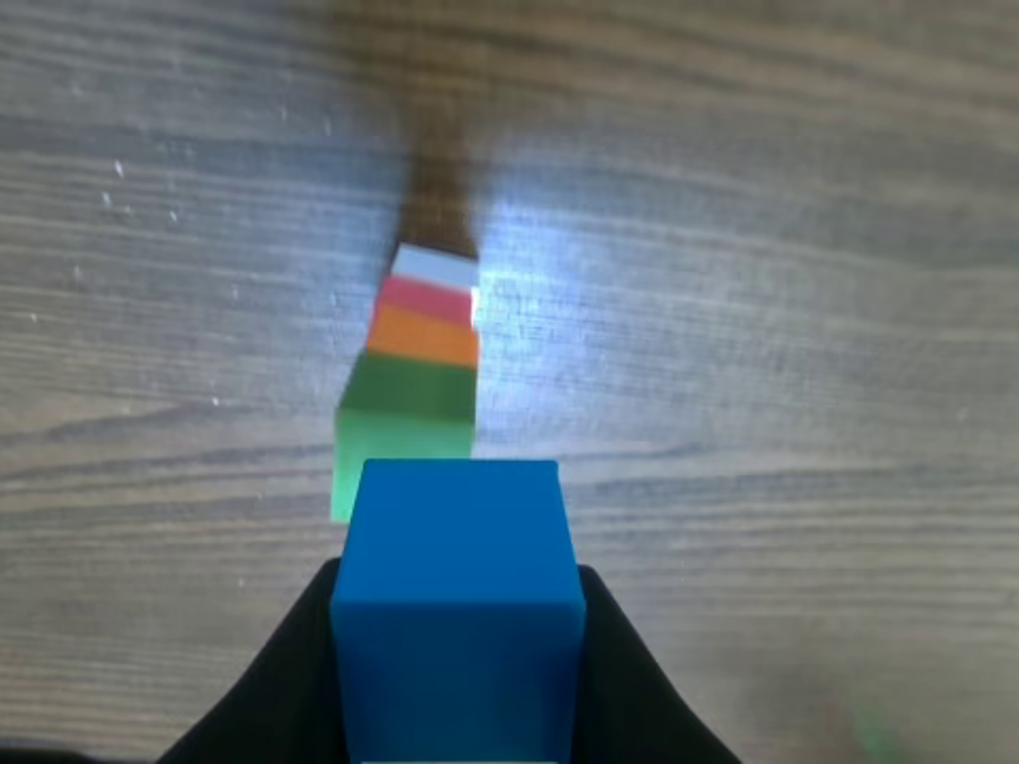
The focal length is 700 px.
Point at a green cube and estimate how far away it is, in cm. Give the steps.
Position in the image: (406, 412)
Opposite edges: (335, 436), (473, 443)
Size in pixels = √((473 − 335)² + (443 − 436)²) = 138 px
Real size ≈ 2.7 cm
Depth = focal length × real size ÷ size in pixels = 700 × 2.7 ÷ 138 = 13.7 cm
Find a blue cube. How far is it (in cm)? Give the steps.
Position in the image: (457, 595)
Opposite edges: (332, 611), (584, 611)
Size in pixels = 584 − 332 = 252 px
Real size ≈ 2.8 cm
Depth = focal length × real size ÷ size in pixels = 700 × 2.8 ÷ 252 = 7.8 cm
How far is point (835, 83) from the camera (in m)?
0.196
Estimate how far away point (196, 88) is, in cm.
19.8
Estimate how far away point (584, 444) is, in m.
0.249
